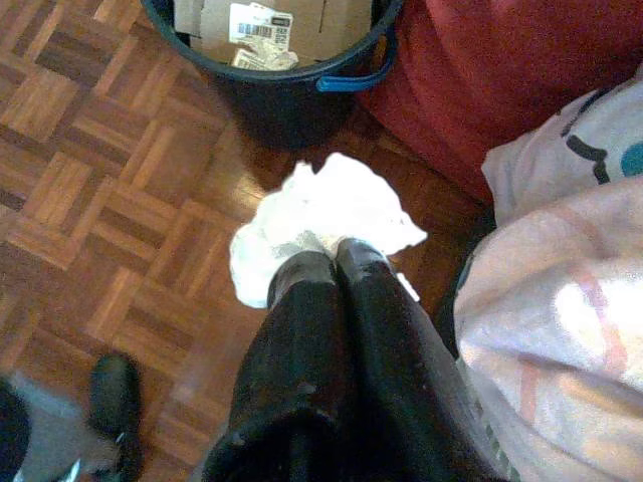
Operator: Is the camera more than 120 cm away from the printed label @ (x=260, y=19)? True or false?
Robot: False
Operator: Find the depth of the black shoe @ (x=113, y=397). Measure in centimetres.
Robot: 61.5 cm
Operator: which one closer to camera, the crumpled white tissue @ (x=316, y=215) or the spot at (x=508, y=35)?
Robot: The crumpled white tissue @ (x=316, y=215)
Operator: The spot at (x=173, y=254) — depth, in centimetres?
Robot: 67.3 cm
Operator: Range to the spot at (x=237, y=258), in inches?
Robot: 4.2 in
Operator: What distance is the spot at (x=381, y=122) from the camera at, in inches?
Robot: 25.6 in
